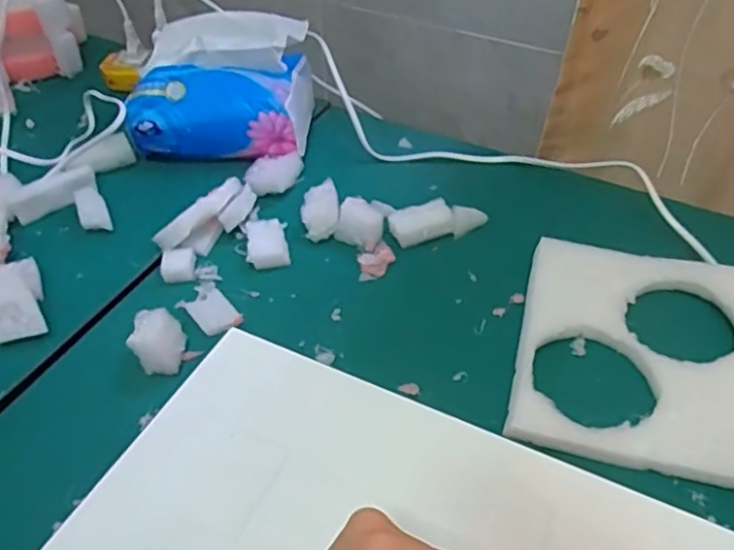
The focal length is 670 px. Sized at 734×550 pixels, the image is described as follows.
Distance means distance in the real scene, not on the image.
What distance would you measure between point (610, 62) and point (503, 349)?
345 millimetres

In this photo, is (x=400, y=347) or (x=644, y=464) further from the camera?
(x=400, y=347)

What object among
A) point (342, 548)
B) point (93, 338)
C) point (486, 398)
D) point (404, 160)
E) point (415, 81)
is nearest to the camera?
point (342, 548)

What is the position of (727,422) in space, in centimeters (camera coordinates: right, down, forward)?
(22.5, 9.2, 41.0)

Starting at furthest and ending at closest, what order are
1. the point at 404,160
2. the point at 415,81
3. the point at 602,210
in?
the point at 415,81
the point at 404,160
the point at 602,210

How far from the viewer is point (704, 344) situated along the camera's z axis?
451 mm

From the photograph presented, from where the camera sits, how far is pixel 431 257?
0.536m

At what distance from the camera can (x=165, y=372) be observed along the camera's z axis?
46.1cm

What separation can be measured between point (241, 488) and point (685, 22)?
0.561 meters

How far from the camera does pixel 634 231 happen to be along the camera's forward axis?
1.739ft

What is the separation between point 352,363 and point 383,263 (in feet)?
0.338

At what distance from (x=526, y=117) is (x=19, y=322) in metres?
0.548

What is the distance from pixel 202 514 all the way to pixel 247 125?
34.1 centimetres

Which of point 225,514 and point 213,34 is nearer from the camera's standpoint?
point 225,514

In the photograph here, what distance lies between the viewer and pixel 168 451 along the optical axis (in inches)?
15.83

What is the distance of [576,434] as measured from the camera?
1.350 ft

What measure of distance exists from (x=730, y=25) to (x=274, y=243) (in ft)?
1.479

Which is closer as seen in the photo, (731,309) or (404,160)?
(731,309)

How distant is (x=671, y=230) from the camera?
0.527m

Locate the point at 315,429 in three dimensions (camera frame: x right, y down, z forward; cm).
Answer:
(-3.2, 9.6, 41.5)

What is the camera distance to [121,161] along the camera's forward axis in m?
0.622

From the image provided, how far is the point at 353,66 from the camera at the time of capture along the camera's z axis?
2.721 ft

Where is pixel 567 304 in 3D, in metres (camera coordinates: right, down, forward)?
(0.144, 0.021, 0.478)
